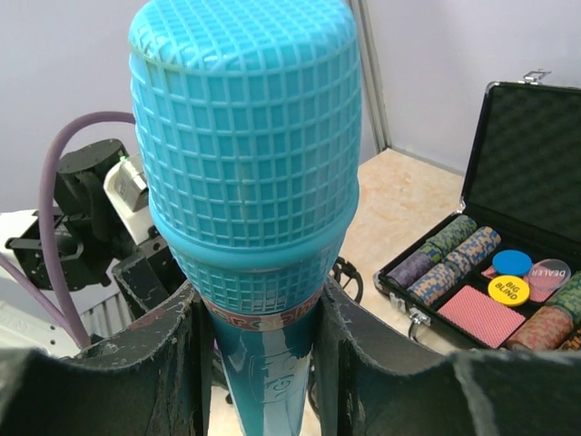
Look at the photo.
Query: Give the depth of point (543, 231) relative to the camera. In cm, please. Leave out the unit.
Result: 59.2
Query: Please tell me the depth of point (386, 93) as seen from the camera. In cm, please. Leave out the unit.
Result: 93.0
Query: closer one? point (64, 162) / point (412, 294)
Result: point (64, 162)
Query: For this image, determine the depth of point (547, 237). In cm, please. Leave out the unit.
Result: 58.3
